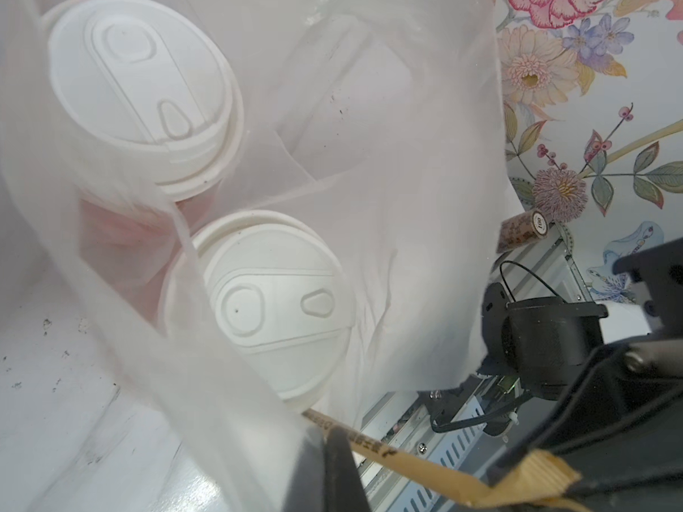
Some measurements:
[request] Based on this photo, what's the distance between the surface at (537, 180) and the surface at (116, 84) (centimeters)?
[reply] Roughly 66.5 centimetres
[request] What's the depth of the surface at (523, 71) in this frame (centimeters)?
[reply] Roughly 59.7 centimetres
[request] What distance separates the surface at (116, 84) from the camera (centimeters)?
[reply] Roughly 14.1 centimetres
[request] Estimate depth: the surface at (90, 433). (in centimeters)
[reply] Roughly 26.2 centimetres
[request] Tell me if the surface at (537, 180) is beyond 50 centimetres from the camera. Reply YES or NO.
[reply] YES
